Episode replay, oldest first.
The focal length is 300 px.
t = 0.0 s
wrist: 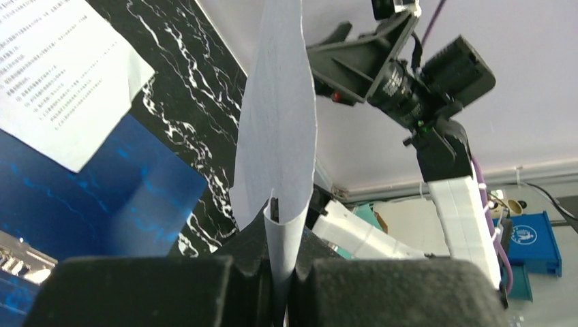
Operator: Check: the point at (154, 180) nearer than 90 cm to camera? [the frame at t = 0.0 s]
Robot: Yep
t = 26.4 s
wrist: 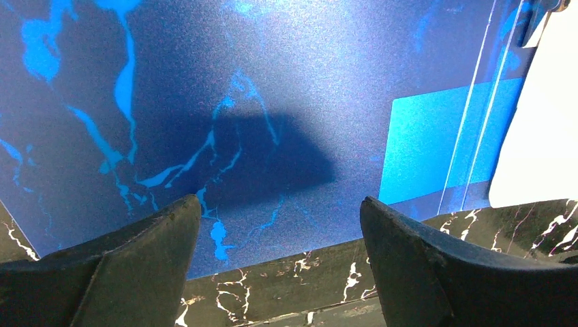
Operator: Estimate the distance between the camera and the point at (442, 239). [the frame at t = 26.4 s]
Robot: 9.0 cm
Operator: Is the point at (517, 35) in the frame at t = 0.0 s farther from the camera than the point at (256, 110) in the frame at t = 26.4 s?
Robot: Yep
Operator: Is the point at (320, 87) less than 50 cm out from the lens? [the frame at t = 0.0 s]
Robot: Yep
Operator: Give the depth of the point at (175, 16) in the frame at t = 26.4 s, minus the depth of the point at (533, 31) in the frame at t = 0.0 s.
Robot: -38.0 cm
